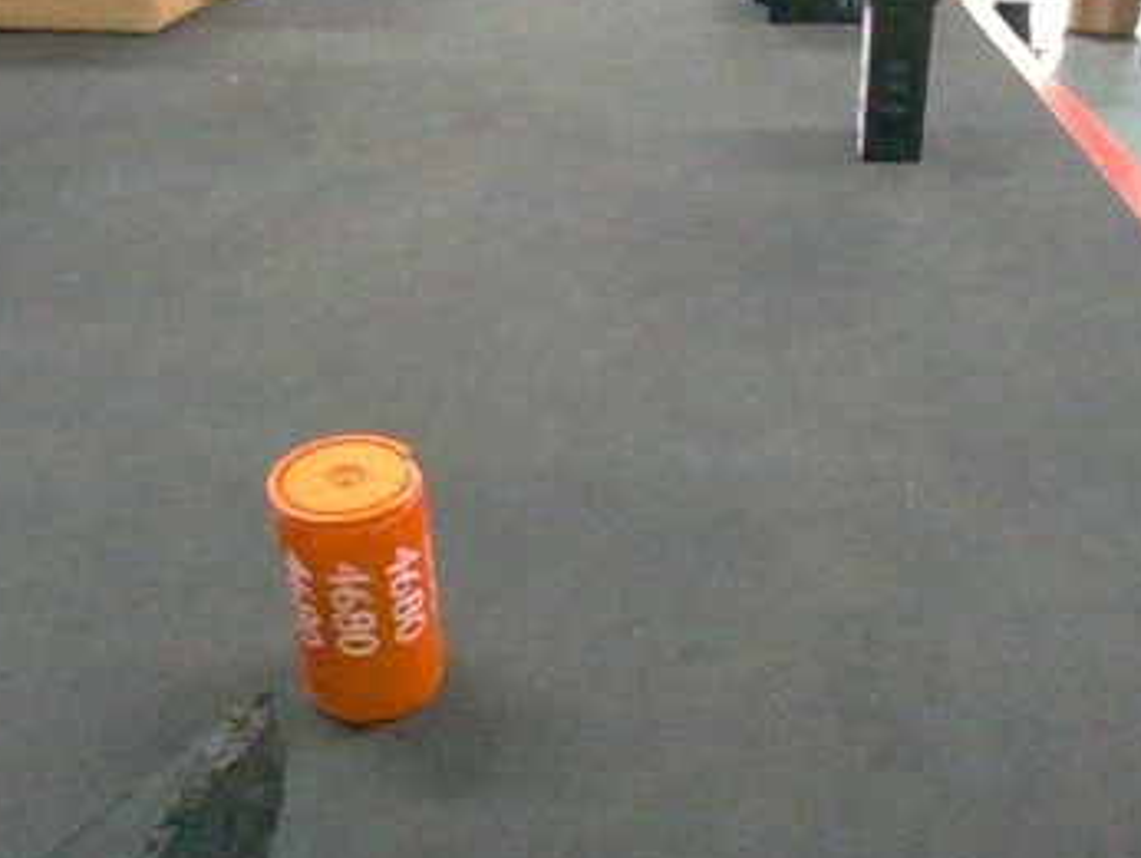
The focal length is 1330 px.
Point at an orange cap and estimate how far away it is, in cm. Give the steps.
Position in the image: (357, 575)
Opposite edges: (336, 438), (390, 720)
Apparent size = √((390 - 336)² + (720 - 438)²) = 287 px
Real size ≈ 9.0 cm
Depth = focal length · real size / apparent size = 1330 · 9.0 / 287 = 41.7 cm
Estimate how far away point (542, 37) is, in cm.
119.7
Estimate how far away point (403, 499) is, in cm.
38.6
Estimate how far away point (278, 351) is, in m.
0.647
